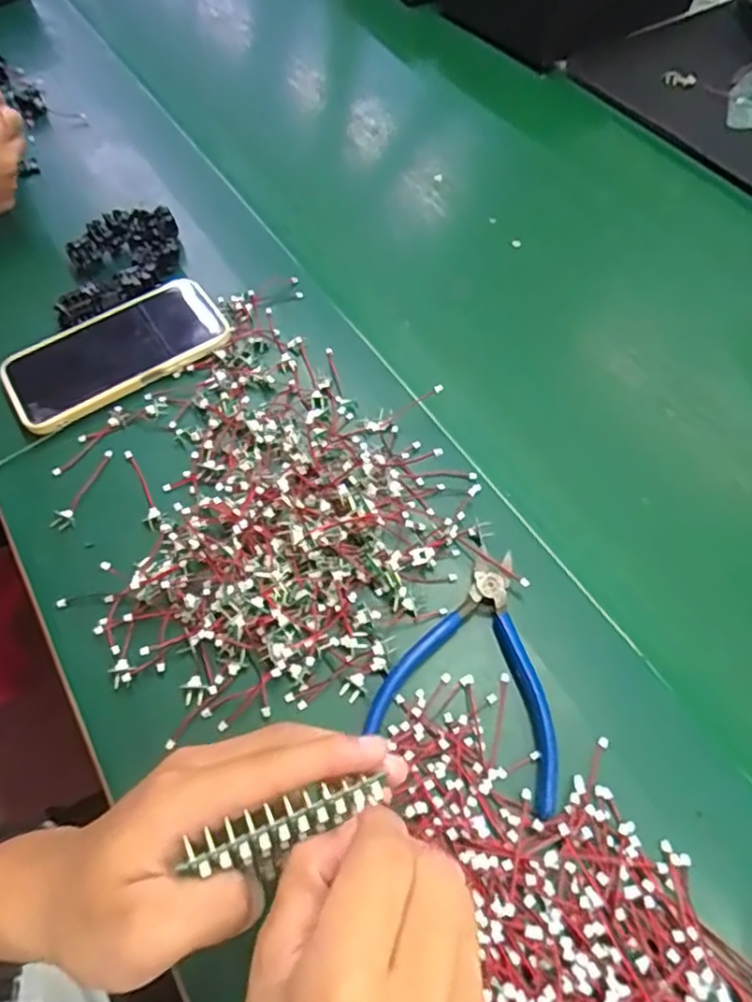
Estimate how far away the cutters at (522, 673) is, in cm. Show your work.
Edges: (505, 558), (546, 818)
True size ≈ 14.9 cm
Apparent size = √((546 − 505)² + (818 − 558)²) = 263 px
Focal length ≈ 660 px
Distance from the camera = focal length × true size ÷ apparent size = 660 × 14.9 ÷ 263 = 37.4 cm
